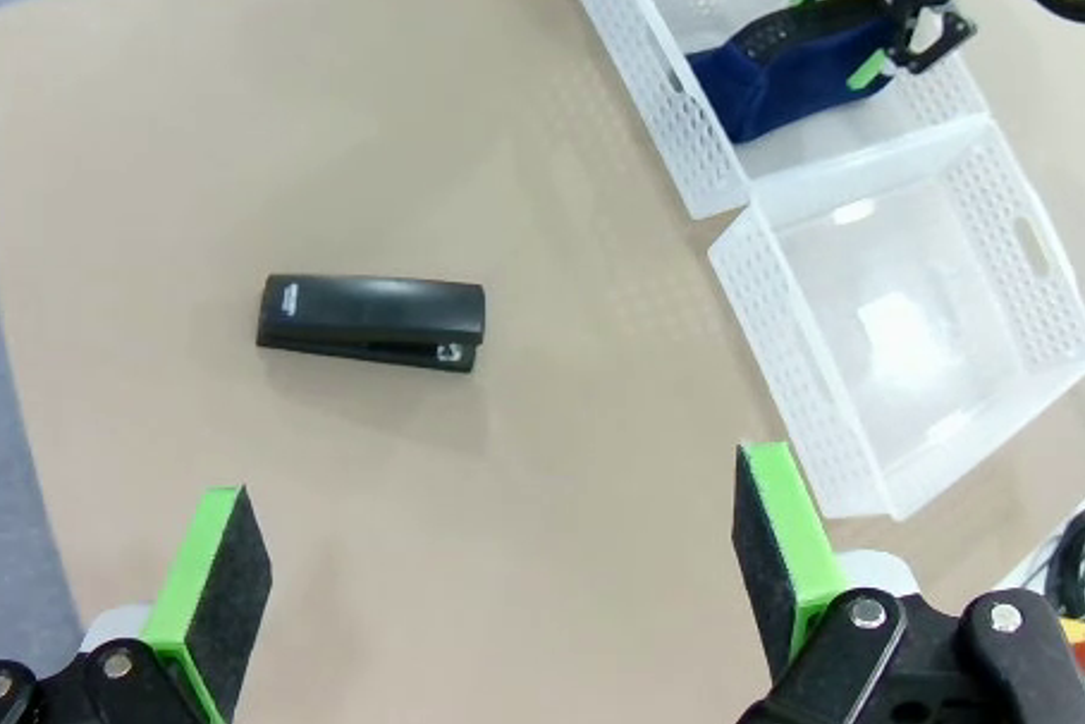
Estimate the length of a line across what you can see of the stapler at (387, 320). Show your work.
Real size ≈ 11.3 cm
Edge pixels: (261, 308), (484, 330)
Apparent size = sqrt((484 - 261)^2 + (330 - 308)^2) = 224 px
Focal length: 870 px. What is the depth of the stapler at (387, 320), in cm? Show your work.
Distance = focal length * real size / apparent size = 870 * 11.3 / 224 = 43.9 cm
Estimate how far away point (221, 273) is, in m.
0.47
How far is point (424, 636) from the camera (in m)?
0.42
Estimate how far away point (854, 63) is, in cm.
59.4
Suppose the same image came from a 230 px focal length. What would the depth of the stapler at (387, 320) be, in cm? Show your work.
Distance = focal length * real size / apparent size = 230 * 11.3 / 224 = 11.6 cm
